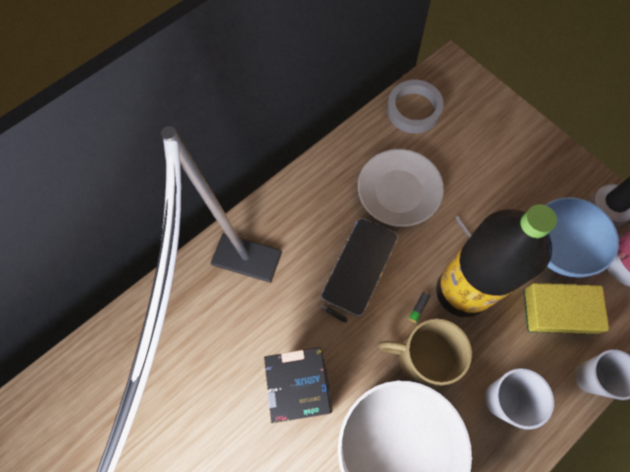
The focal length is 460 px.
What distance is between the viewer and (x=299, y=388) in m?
0.51

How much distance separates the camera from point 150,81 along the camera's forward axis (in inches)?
23.22

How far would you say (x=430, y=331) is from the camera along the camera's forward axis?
723 millimetres

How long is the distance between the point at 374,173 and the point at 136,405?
20.57 inches

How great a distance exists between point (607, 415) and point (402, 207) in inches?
36.66

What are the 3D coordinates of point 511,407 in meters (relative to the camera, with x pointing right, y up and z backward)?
(0.295, -0.257, -0.679)

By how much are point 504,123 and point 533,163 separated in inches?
3.71

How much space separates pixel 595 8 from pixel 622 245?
4.641 ft

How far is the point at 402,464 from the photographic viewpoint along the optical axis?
66.1 cm

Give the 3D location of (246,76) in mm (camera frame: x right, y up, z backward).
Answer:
(-103, 240, -705)

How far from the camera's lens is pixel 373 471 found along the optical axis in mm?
659

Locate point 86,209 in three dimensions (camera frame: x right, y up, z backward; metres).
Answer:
(-0.329, 0.038, -0.682)

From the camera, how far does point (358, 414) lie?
2.253 feet

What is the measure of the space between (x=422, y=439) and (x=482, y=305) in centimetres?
21.8

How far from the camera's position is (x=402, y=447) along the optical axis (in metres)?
0.67

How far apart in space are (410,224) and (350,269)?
12.7 cm

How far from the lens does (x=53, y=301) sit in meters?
0.79

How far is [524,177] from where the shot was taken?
812 millimetres
